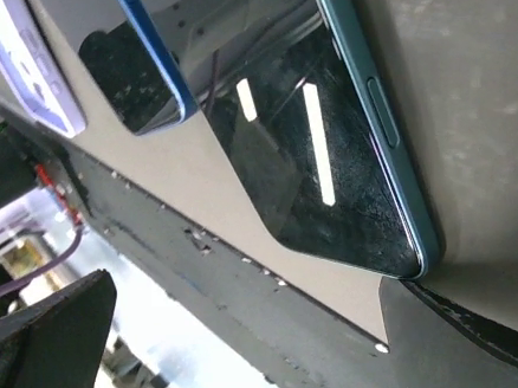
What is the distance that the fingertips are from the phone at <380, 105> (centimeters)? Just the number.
7.0

